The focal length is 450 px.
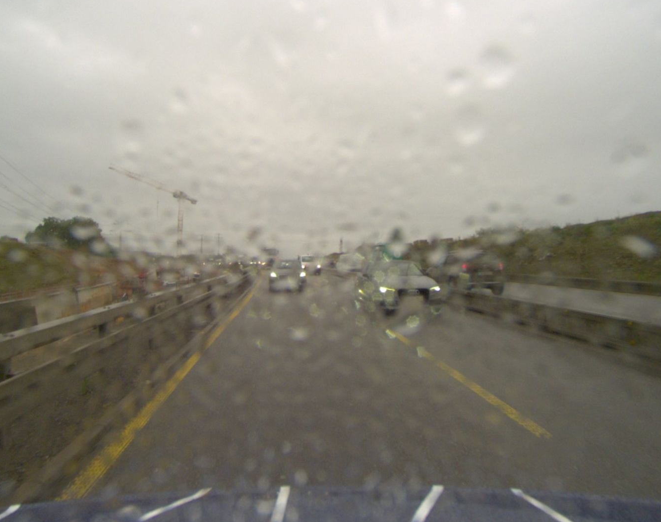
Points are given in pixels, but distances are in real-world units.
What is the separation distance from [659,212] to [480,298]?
94.9ft

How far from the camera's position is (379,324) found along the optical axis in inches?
436

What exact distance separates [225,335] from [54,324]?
3084 inches

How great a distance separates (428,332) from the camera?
393 inches

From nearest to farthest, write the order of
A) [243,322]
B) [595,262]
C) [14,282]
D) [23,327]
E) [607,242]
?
[243,322] < [595,262] < [607,242] < [23,327] < [14,282]

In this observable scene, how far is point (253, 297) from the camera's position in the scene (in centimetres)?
1845

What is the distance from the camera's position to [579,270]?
97.4 feet

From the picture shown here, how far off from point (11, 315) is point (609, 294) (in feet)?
235

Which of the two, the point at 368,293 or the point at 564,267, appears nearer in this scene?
the point at 368,293

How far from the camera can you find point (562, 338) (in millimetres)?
8638

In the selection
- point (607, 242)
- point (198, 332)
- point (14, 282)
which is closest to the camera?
point (198, 332)

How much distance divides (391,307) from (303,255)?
3175cm

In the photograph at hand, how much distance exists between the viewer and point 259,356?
24.8 feet

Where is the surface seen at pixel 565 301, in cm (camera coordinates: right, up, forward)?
(749, -131, 1557)

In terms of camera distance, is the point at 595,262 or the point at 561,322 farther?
the point at 595,262

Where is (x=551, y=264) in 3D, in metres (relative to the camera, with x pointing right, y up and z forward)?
(16.09, -0.26, 35.39)

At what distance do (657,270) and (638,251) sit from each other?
200 inches

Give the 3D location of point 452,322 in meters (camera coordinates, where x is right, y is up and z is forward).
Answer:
(2.85, -1.48, 11.25)

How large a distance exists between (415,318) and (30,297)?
74390 millimetres

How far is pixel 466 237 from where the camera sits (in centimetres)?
5869

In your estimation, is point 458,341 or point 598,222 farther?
point 598,222

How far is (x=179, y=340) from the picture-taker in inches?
340

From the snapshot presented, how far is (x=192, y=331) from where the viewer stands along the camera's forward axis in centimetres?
973
